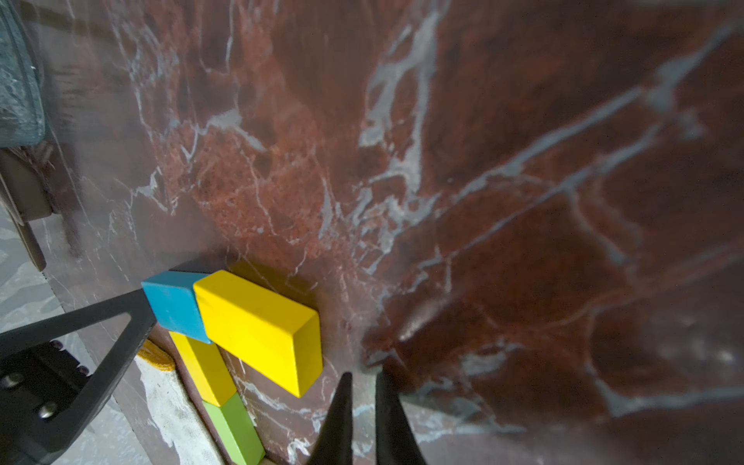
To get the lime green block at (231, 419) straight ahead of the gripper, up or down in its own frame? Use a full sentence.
To aim directly at the lime green block at (231, 419), the end effector must shift, in its own frame, down.

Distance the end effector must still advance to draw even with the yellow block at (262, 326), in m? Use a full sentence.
Measured along the approach axis, the fingertips are short of the yellow block at (262, 326) by 0.010 metres.

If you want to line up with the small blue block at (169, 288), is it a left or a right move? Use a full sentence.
The small blue block at (169, 288) is positioned to the gripper's left.

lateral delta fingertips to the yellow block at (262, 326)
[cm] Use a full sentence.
The side-to-side move that centers the gripper on the yellow block at (262, 326) is 3.9 centimetres left.

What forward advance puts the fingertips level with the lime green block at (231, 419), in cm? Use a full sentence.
Along the gripper's pointing direction, the lime green block at (231, 419) lies ahead of the fingertips by 3.5 centimetres.

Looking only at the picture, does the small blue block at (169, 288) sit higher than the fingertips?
Yep.

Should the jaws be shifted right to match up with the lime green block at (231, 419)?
nope

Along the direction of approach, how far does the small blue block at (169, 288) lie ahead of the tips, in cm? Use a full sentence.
Measured along the approach axis, the fingertips are short of the small blue block at (169, 288) by 4.4 centimetres.

